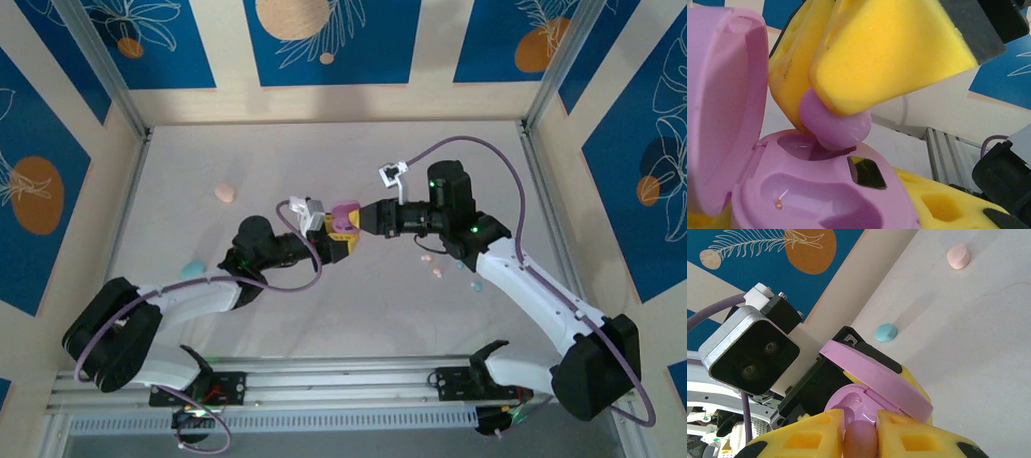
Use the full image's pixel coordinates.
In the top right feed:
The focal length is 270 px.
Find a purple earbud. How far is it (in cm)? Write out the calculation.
Position in the image: (833, 124)
Opposite edges: (799, 111), (866, 136)
Span in the image = sqrt((866 - 799)^2 + (136 - 111)^2) = 72 px
Real span ≈ 1.9 cm
Distance = focal length * real span / span in the image = 270 * 1.9 / 72 = 7.1 cm
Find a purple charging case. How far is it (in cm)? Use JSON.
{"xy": [826, 209], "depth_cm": 6.0}
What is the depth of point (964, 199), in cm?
6.8
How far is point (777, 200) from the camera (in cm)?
6.0
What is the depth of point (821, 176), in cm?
6.5
